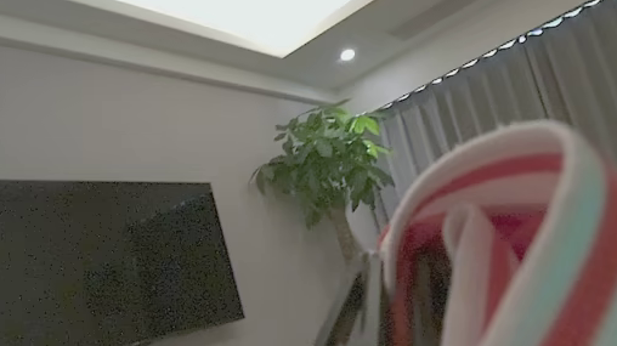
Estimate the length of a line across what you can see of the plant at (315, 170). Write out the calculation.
True size ≈ 65.3 cm
Edges: (275, 190), (374, 141)
Size in pixels = √((374 - 275)² + (190 - 141)²) = 110 px
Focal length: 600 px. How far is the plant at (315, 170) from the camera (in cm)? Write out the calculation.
Distance from the camera = focal length · true size / size in pixels = 600 · 65.3 / 110 = 356.2 cm
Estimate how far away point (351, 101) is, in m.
4.320
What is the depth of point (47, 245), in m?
2.257
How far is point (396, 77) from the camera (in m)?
4.109
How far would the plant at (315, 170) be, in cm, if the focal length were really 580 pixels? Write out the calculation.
Distance from the camera = focal length · true size / size in pixels = 580 · 65.3 / 110 = 344.3 cm
